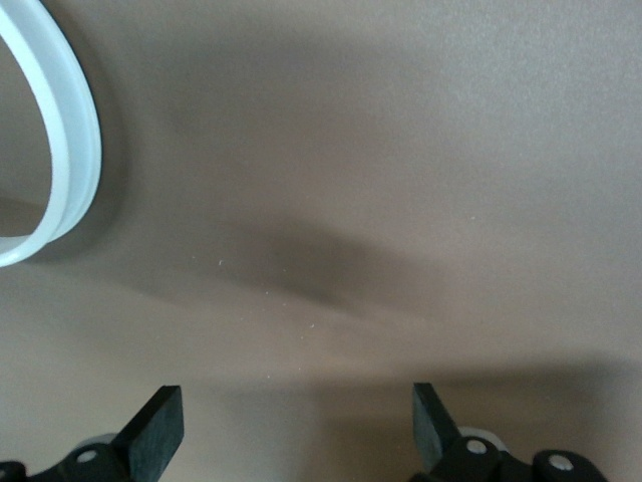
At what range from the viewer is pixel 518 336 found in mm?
214

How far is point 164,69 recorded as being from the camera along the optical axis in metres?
0.171

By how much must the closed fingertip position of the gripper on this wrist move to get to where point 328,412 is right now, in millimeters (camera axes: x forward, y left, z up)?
(93, -13, -48)

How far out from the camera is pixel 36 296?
23.8 centimetres

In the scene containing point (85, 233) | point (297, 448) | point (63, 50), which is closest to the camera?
point (63, 50)

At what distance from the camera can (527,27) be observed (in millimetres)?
150

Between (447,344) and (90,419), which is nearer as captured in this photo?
(447,344)

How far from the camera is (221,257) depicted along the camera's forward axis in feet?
0.694

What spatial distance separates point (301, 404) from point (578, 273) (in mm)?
180

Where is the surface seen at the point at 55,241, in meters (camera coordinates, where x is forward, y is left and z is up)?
(0.218, 0.152, 0.002)

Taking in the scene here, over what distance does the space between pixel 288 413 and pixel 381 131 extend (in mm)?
193

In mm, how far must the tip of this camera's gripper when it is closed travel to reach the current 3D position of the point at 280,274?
68

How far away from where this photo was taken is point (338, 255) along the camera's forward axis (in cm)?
20.3

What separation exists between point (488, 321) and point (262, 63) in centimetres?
17.3

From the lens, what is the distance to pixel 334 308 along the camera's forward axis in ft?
0.718

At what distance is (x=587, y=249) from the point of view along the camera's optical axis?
0.615 ft

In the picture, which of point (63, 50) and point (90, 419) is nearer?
point (63, 50)

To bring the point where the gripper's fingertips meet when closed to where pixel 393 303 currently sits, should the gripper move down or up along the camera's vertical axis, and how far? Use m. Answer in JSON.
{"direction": "up", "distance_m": 0.030}

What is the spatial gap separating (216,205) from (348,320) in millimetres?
96

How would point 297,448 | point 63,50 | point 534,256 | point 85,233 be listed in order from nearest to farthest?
point 63,50
point 534,256
point 85,233
point 297,448

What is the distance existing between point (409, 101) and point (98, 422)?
12.08 inches

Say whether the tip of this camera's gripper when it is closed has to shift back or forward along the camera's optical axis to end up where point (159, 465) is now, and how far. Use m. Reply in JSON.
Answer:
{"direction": "back", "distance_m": 0.035}

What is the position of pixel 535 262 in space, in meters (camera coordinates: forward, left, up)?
(0.193, -0.105, -0.009)

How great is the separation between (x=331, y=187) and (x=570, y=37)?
0.113 m

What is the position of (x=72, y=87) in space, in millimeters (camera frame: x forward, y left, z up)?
(168, 110, 69)

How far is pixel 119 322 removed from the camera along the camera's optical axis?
24.1 cm

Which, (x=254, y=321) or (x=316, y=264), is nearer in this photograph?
(x=316, y=264)
